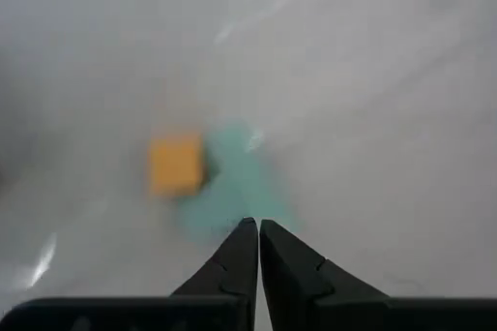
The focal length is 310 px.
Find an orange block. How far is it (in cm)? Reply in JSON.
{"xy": [175, 151], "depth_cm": 19.5}
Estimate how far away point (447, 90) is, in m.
0.221
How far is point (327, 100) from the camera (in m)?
0.212
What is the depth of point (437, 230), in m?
0.241
